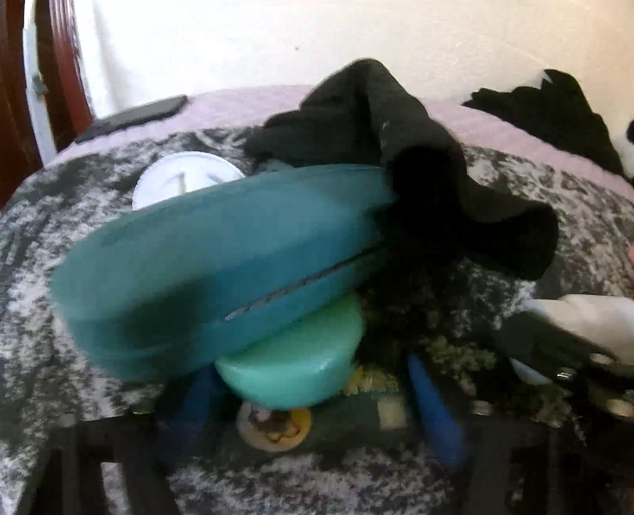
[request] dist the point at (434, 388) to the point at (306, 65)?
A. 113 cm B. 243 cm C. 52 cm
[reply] C.
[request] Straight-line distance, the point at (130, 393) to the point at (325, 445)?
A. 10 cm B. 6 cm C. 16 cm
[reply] A.
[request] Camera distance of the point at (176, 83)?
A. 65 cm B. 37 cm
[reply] B.
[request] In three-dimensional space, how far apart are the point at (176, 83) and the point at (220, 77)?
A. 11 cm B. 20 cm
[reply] A.
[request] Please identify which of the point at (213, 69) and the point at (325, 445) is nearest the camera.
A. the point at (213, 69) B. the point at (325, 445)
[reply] B.
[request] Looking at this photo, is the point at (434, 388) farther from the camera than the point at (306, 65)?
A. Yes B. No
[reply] B.
